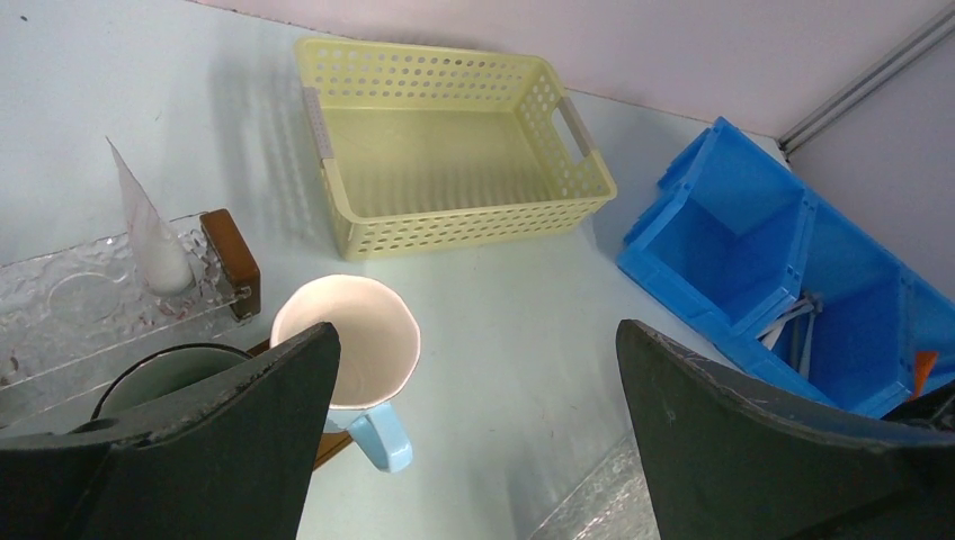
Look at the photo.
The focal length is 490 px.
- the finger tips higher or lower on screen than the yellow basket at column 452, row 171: Lower.
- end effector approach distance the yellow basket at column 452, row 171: 0.359 m.
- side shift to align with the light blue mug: 0.080 m left.
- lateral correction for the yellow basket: 0.030 m left.
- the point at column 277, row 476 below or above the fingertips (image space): Below.
